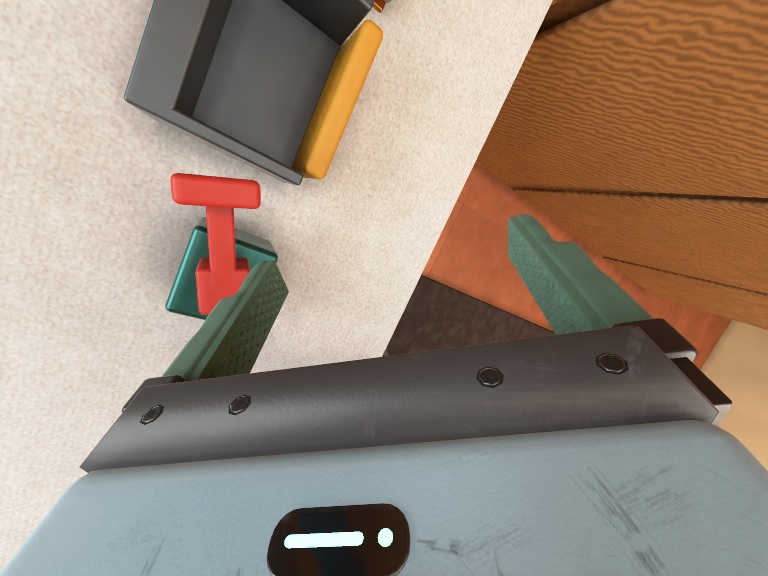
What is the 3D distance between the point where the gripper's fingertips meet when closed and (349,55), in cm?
23.4

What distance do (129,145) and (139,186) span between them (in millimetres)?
37

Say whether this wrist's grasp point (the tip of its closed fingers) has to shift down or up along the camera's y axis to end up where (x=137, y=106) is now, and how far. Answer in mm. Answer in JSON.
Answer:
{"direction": "up", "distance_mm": 116}

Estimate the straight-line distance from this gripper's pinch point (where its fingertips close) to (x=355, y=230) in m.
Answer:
0.280

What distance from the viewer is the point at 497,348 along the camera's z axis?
0.207 ft

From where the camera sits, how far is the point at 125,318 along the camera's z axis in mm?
346

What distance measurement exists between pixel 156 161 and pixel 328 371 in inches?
14.09

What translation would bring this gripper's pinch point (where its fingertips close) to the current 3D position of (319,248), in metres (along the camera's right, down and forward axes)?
(-0.086, -0.037, 0.258)

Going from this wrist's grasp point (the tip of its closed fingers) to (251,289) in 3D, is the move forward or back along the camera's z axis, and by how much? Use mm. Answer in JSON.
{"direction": "back", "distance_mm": 19}

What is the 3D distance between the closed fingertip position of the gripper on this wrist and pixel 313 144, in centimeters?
19.5

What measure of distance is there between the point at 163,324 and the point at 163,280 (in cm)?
5.3

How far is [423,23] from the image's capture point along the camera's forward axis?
0.375 metres

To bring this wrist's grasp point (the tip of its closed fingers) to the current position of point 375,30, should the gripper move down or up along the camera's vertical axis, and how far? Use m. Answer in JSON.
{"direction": "up", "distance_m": 0.212}

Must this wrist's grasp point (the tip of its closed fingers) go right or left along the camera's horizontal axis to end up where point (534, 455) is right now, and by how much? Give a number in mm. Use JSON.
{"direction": "right", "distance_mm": 19}

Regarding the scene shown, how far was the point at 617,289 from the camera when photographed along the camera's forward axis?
0.087 m

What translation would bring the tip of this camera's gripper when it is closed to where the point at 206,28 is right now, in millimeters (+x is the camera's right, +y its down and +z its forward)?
(-137, -182, 86)

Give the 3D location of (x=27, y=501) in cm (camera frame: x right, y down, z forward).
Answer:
(-41.2, 24.7, 36.4)

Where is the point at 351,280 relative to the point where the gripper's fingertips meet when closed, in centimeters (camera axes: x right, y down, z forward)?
(-4.8, 0.4, 29.1)

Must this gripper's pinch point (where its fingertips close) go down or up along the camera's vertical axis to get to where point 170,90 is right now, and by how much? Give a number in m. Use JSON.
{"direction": "up", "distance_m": 0.130}

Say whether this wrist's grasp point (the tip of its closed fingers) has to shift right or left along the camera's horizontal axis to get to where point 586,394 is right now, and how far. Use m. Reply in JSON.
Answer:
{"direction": "right", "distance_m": 0.031}
